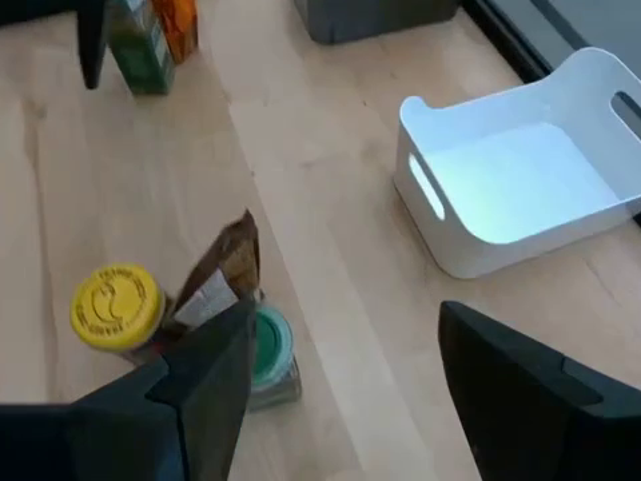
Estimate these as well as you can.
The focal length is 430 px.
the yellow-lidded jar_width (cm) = 4.9
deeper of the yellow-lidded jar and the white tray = white tray
